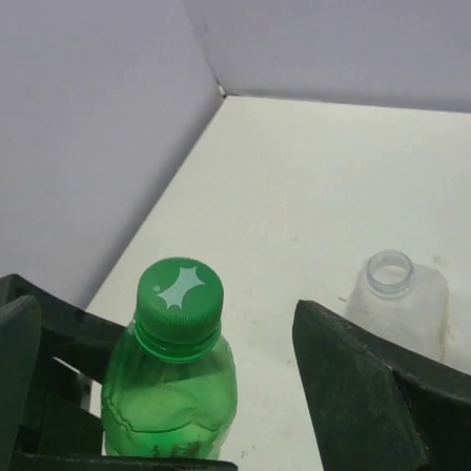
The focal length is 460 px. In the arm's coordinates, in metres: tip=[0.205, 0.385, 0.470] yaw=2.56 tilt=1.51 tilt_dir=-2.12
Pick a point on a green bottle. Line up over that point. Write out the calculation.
Green bottle: at (169, 383)
Spot straight below the gripper: (165, 307)
Error right in the picture ~ -0.015 m
Error up in the picture ~ -0.012 m
Picture right, in the arm's axes = (cos(yaw), sin(yaw)) = (cos(2.56), sin(2.56)) = (-0.836, 0.549)
Picture up, in the arm's axes = (-sin(yaw), cos(yaw)) = (-0.549, -0.836)
Move = error right * picture right + error up * picture up = -0.015 * (-0.836, 0.549) + (-0.012) * (-0.549, -0.836) = (0.019, 0.002) m
New position = tip + move = (0.205, 0.385) + (0.019, 0.002) = (0.224, 0.387) m
Length of the move = sqrt(0.019**2 + 0.002**2) = 0.019 m
Lined up before moving (within 0.02 m)? 0.019 < 0.02, so yes
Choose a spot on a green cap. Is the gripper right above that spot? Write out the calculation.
Green cap: at (179, 286)
Spot straight below the gripper: (165, 307)
Error right in the picture ~ 0.004 m
Error up in the picture ~ 0.008 m
Picture right, in the arm's axes = (cos(yaw), sin(yaw)) = (cos(2.56), sin(2.56)) = (-0.836, 0.549)
Picture up, in the arm's axes = (-sin(yaw), cos(yaw)) = (-0.549, -0.836)
Move = error right * picture right + error up * picture up = 0.004 * (-0.836, 0.549) + 0.008 * (-0.549, -0.836) = (-0.008, -0.004) m
New position = tip + move = (0.205, 0.385) + (-0.008, -0.004) = (0.197, 0.381) m
Length of the move = sqrt((-0.008)**2 + (-0.004)**2) = 0.009 m
Lined up (within 0.02 m)? 0.009 < 0.02, so yes
